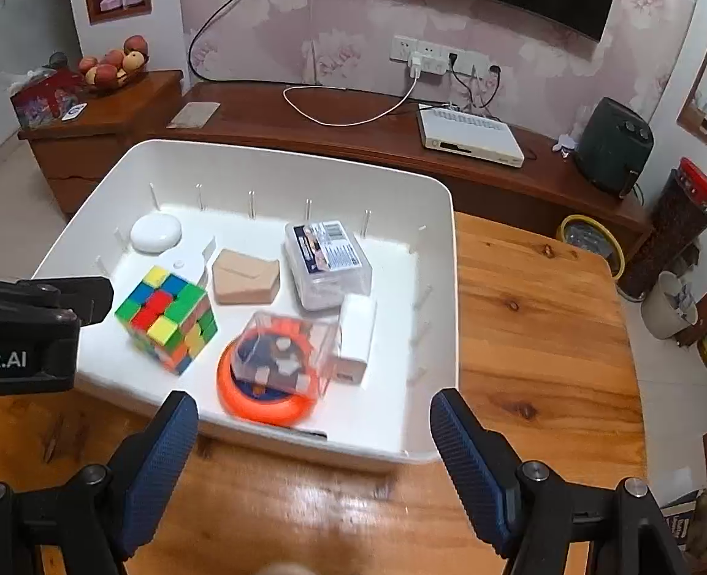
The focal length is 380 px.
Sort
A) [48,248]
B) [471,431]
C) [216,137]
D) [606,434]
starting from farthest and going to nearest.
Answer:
1. [48,248]
2. [216,137]
3. [606,434]
4. [471,431]

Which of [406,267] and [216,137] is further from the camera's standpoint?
[216,137]

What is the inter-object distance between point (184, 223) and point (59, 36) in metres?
2.50

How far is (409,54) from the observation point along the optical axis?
105.7cm

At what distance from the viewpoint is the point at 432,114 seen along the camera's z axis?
3.494ft

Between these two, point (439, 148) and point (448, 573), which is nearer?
point (448, 573)

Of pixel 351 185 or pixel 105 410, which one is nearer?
pixel 105 410

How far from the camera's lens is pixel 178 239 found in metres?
0.34

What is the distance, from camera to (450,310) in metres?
0.24

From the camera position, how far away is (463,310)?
341 millimetres

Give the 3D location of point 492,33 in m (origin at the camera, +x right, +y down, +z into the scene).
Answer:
(0.465, -0.808, 0.956)

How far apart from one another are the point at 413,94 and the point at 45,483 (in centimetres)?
136.1

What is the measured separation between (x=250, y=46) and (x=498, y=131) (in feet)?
2.84

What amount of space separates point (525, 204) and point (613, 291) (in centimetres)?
72.9

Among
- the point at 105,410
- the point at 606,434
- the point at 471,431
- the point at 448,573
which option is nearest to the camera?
the point at 471,431

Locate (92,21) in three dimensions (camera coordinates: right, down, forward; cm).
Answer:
(-87.8, -95.2, 83.4)

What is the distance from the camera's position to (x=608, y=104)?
913 millimetres

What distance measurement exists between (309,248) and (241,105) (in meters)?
0.98

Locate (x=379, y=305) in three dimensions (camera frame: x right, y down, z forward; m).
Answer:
(0.022, 0.016, 0.328)

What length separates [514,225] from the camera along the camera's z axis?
1.12m

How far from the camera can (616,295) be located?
1.270 feet

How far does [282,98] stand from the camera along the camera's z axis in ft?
3.65

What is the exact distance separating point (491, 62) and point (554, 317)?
3.499 feet
